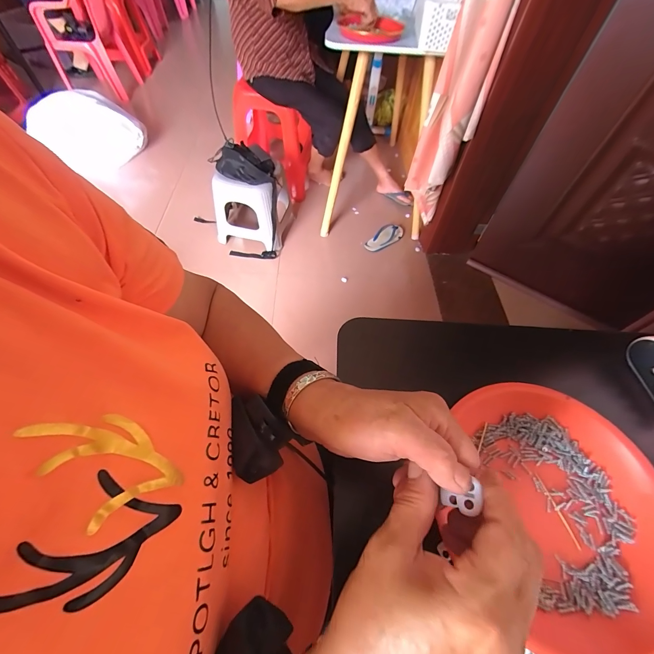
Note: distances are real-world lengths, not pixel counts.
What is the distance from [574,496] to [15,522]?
38.0cm

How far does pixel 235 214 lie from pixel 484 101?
119.2 centimetres

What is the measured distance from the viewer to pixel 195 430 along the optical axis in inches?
7.62

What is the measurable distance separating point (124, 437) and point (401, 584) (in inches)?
6.29

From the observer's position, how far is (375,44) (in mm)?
984

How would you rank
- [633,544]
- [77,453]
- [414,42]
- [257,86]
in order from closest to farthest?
[77,453]
[633,544]
[414,42]
[257,86]

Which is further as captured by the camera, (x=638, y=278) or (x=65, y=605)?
(x=638, y=278)

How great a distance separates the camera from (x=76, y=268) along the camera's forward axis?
16.9 cm

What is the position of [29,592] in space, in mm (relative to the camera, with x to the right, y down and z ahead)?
(-115, 102, 119)

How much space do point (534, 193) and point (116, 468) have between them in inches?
60.02

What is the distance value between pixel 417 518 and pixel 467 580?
0.038 metres

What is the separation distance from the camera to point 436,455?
180 millimetres

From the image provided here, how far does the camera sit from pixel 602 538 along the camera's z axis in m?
0.253

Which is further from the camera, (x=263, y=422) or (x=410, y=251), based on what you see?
(x=410, y=251)

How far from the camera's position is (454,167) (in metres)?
1.115

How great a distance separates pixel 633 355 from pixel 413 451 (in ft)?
1.062

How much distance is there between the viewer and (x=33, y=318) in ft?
0.480

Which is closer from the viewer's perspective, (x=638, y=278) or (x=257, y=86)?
(x=638, y=278)

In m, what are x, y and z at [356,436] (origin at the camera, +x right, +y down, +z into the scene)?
(0.018, 0.069, 0.193)

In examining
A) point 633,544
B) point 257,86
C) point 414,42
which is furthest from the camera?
point 257,86

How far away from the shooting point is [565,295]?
4.255ft

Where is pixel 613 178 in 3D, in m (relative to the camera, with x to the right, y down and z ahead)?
(0.880, -0.457, 0.946)

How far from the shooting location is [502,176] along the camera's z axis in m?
1.191
